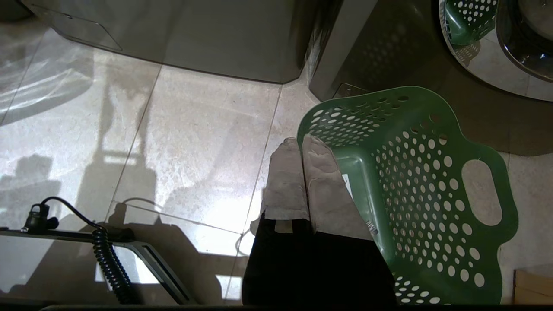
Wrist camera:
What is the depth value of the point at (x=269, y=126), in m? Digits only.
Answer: 0.750
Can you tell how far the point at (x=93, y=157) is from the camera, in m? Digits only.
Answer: 0.709
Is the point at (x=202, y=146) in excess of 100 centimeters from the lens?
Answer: no
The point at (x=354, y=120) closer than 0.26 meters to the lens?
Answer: no
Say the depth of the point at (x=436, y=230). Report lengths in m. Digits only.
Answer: 0.534
